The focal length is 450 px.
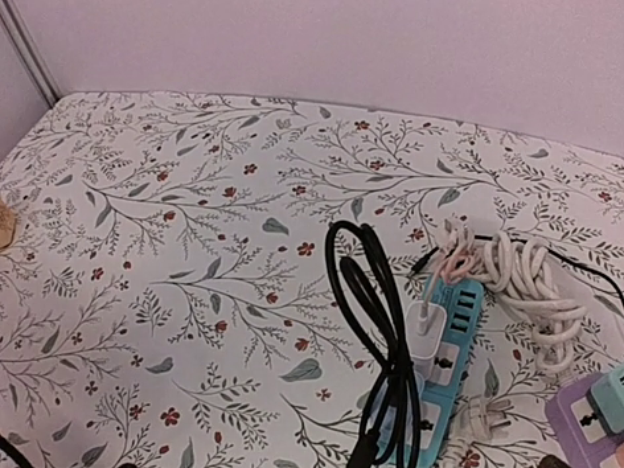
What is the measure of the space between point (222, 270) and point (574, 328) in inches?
12.66

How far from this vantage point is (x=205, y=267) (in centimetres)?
44.2

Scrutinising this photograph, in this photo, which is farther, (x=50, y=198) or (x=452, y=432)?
(x=50, y=198)

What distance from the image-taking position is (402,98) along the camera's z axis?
21.06 inches

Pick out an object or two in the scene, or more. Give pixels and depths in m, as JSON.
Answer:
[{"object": "purple power strip", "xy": [569, 418], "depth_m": 0.265}]

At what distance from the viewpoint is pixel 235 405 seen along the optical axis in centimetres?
34.7

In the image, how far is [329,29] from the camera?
0.50 metres

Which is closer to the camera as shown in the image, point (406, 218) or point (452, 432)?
point (452, 432)

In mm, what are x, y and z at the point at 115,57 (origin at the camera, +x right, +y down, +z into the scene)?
(-324, -292, 659)

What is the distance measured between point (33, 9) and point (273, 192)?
580 mm

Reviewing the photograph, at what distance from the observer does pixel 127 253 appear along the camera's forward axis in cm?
47.4

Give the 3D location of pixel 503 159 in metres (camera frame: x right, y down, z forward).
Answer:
(0.214, -0.086, 0.473)

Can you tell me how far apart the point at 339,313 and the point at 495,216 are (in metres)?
0.19

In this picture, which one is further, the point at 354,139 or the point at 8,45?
the point at 8,45

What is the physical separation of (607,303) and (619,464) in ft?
0.52

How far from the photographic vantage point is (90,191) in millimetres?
557

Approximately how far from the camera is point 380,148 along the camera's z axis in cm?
51.1

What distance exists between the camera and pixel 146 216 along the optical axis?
505 mm
